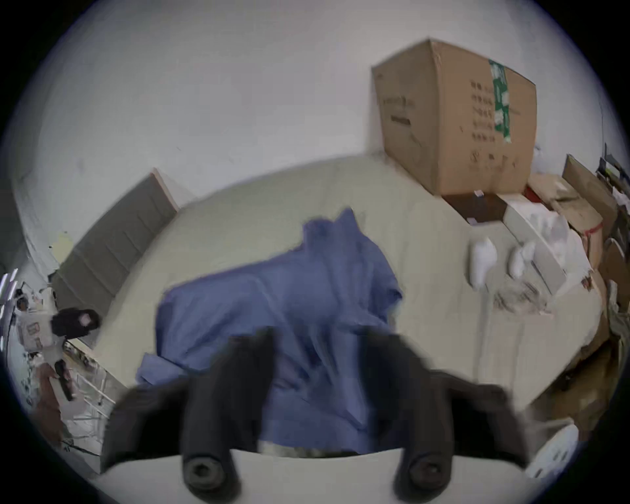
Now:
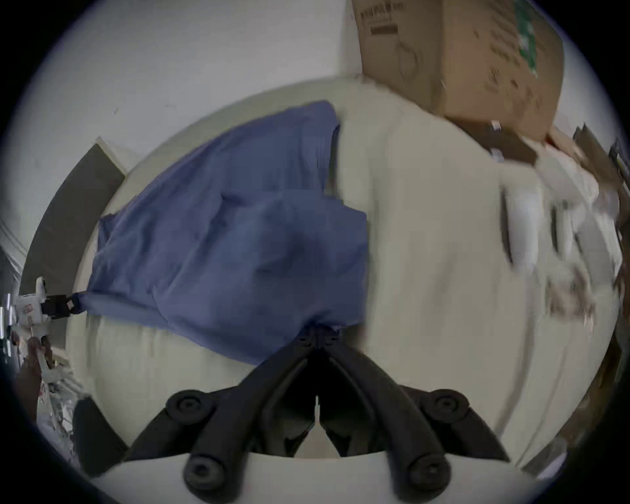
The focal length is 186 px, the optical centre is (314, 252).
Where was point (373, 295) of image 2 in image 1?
[407, 295]
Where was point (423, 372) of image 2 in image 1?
[430, 322]
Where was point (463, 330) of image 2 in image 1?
[445, 308]
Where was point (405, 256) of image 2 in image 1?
[419, 281]
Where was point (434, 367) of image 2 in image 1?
[434, 320]
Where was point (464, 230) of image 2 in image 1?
[445, 270]
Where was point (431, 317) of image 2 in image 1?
[431, 302]
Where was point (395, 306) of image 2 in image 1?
[416, 299]
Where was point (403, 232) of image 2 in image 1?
[417, 272]
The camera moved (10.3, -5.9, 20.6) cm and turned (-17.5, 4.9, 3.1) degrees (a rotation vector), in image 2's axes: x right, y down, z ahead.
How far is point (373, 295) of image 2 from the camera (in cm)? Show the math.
Same point in image 1: (407, 295)
Lens distortion: too large to triangulate
Depth by eye ≈ 12.8 cm
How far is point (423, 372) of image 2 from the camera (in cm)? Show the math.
Same point in image 1: (430, 322)
Lens distortion: too large to triangulate
Depth by eye ≈ 9.5 cm
